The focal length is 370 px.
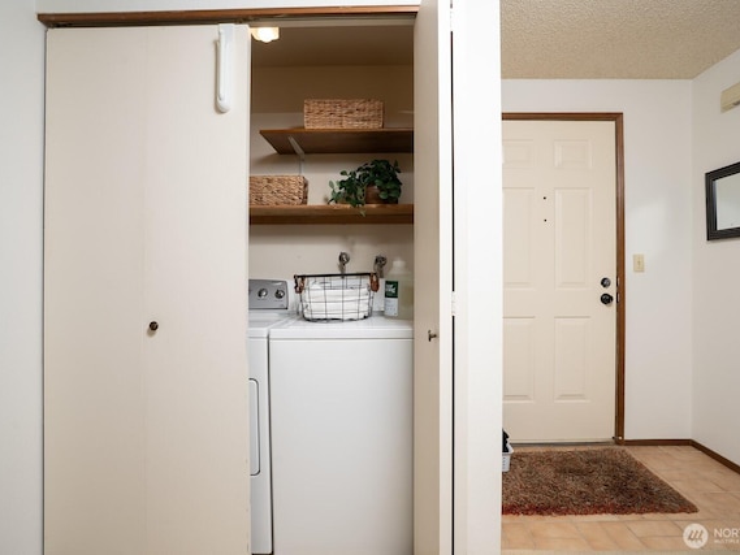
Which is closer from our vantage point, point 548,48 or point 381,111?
point 381,111

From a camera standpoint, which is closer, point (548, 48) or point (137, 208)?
point (137, 208)

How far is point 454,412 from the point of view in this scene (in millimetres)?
957

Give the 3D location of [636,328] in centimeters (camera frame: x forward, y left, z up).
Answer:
(236, -178, -34)

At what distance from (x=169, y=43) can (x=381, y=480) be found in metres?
1.73

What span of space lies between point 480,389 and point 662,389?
6.89ft

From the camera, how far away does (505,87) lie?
2.42 metres

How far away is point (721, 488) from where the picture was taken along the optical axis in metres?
1.87

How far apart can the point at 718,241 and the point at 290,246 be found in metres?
2.57

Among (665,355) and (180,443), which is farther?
(665,355)

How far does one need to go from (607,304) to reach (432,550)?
6.74 ft

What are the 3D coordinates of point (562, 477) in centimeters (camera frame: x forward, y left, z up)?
(199, -108, -111)

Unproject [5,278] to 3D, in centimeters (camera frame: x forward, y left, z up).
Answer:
(122, 114, 0)

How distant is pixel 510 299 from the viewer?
243 centimetres

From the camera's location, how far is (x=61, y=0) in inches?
52.4

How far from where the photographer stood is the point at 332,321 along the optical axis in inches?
62.3

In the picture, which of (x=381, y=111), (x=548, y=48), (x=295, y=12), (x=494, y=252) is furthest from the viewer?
(x=548, y=48)

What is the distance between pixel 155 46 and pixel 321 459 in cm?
159

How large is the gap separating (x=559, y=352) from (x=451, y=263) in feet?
6.18

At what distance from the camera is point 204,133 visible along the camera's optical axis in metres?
1.29

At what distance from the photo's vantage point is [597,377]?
2.38 metres

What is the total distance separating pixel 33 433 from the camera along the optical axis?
131cm

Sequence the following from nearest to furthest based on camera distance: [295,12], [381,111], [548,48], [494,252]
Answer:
[494,252] → [295,12] → [381,111] → [548,48]
